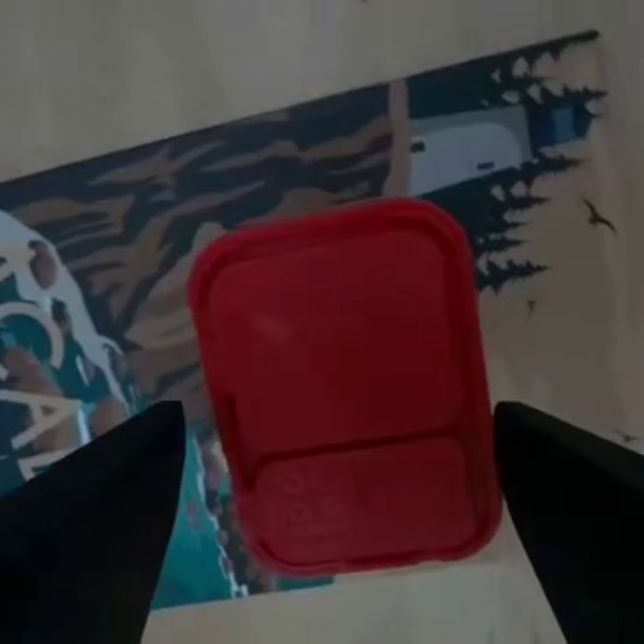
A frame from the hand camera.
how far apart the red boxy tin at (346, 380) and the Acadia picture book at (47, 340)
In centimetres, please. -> ~12.7 centimetres
